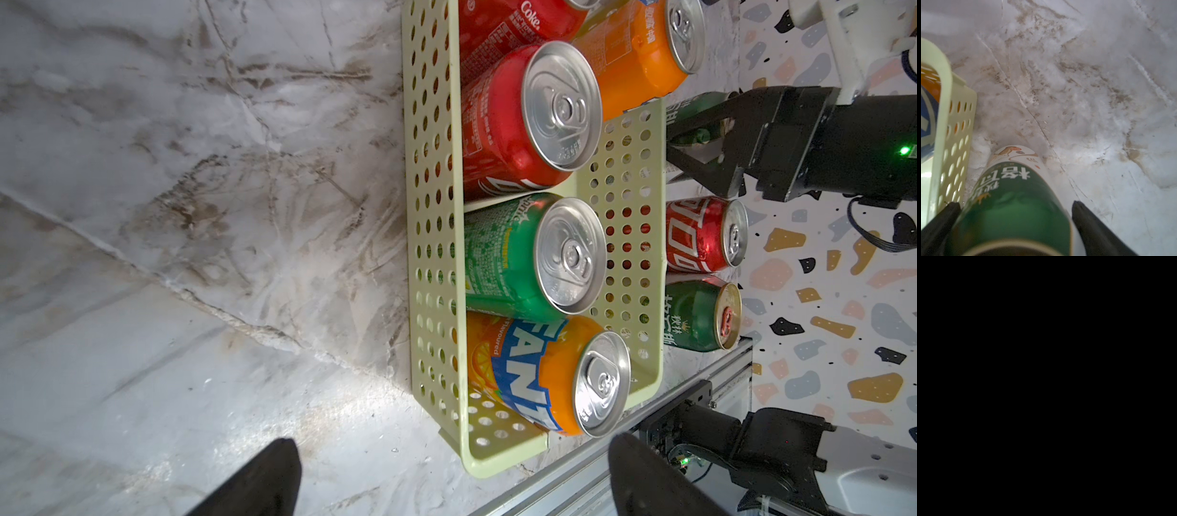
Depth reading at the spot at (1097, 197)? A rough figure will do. 18 centimeters
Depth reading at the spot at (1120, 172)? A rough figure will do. 19 centimeters
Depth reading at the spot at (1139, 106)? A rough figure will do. 18 centimeters
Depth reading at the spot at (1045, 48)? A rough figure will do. 15 centimeters
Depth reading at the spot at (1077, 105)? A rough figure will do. 17 centimeters
